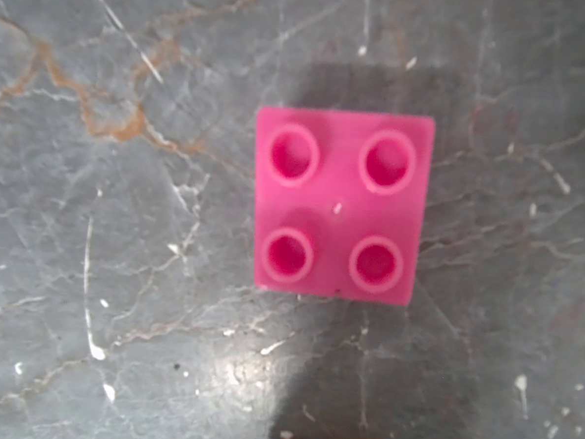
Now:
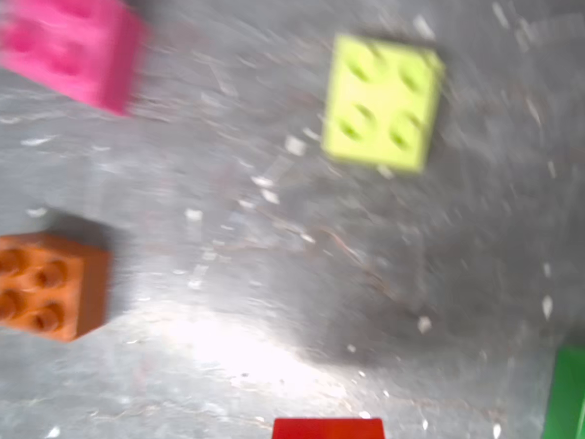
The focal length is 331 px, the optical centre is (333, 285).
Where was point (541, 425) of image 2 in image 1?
out of view
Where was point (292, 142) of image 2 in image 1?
out of view
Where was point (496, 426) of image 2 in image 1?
out of view
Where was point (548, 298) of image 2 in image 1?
out of view
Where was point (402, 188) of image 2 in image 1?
out of view
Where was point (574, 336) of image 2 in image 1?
out of view
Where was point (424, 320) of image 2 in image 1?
out of view
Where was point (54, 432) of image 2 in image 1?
out of view
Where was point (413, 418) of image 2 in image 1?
out of view
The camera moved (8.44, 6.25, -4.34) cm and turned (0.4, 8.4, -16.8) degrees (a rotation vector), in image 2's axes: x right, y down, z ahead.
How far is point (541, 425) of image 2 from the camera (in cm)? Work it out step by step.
In image 1: out of view, so can't triangulate
Depth ~ 15.0 cm
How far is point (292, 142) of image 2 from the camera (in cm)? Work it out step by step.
In image 1: out of view, so can't triangulate
Depth ~ 12.8 cm
